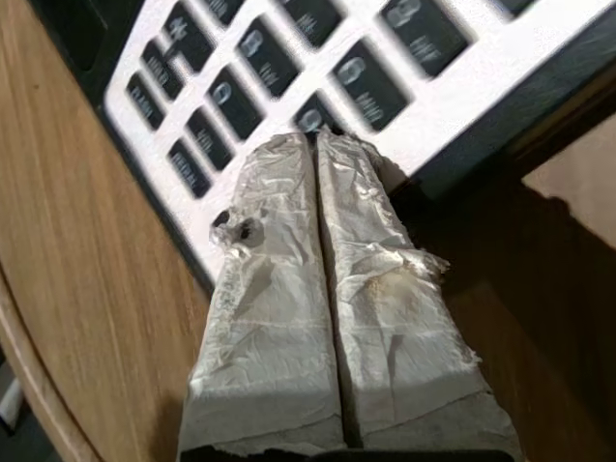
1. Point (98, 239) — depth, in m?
0.247 m
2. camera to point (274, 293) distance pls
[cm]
8.8 cm
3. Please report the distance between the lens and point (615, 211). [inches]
5.3 in
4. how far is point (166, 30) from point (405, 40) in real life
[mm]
65 mm
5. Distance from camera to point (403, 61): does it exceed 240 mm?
no
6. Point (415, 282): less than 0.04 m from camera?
no
